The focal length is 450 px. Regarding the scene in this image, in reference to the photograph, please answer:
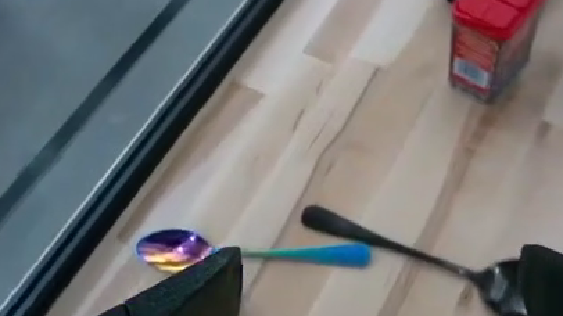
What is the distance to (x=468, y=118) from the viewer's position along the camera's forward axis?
351mm

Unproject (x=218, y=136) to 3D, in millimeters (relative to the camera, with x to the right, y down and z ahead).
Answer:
(-54, -18, 410)

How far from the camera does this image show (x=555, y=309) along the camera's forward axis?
0.082 meters

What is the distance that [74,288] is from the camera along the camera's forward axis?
0.375 metres

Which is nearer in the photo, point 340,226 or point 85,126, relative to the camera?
point 340,226

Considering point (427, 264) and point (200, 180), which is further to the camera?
point (200, 180)

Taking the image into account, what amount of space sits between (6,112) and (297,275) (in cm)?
195.5

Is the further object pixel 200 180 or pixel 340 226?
pixel 200 180

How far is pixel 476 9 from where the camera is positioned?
0.981 ft

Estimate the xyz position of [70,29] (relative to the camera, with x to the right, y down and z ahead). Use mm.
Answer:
(-892, -544, 2083)

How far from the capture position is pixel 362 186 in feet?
1.143

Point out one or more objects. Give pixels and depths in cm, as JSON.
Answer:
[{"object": "red spice tin", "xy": [492, 27], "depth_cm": 28.9}]

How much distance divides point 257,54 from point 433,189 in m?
0.216

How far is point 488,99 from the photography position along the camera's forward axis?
0.346 meters

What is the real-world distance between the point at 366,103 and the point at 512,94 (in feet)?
0.394

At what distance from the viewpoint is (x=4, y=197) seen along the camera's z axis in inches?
67.35

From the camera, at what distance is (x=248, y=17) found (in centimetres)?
45.1

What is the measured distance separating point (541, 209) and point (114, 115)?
167.2 centimetres
